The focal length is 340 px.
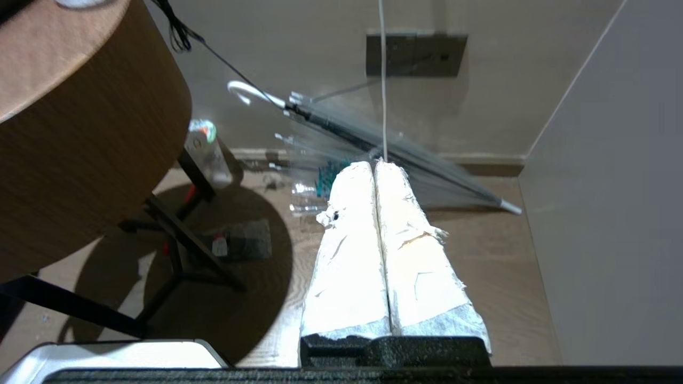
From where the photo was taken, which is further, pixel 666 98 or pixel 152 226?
pixel 152 226

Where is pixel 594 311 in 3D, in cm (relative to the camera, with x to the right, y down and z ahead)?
(42.8, 19.8, 57.8)

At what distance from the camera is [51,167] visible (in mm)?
294

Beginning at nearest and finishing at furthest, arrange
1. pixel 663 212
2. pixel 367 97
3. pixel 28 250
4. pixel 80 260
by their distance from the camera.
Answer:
pixel 28 250
pixel 663 212
pixel 367 97
pixel 80 260

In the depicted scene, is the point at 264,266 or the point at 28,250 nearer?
the point at 28,250

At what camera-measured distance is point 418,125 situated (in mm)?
791

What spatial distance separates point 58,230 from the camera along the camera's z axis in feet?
1.095

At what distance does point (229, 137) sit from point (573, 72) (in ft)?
2.526

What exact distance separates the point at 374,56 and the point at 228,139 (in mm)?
454

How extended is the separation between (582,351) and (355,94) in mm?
645

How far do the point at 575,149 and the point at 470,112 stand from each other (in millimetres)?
211

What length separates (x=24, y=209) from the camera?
29.8cm

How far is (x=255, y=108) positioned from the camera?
78.3 cm

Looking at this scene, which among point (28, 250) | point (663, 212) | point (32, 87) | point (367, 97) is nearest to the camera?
point (32, 87)

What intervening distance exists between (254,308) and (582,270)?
659 mm

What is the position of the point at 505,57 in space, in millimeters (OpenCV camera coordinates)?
(295, -248, 619)

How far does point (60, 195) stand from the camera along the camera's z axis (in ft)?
1.025

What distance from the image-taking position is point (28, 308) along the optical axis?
796 millimetres

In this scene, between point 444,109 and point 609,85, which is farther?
point 444,109

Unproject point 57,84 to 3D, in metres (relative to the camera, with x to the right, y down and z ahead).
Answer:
(-0.227, -0.088, 0.271)

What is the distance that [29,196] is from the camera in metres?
0.294

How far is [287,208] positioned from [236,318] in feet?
0.951

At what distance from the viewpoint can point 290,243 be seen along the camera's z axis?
84.4 centimetres
